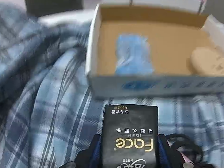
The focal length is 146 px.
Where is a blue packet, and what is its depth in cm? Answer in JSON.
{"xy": [133, 54], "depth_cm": 16.0}
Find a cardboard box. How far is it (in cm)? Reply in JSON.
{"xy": [167, 85], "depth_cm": 14.7}
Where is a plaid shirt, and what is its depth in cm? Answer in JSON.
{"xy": [11, 106], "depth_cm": 13.0}
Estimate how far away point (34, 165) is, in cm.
11.1
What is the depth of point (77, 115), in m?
0.147
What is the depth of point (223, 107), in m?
0.162
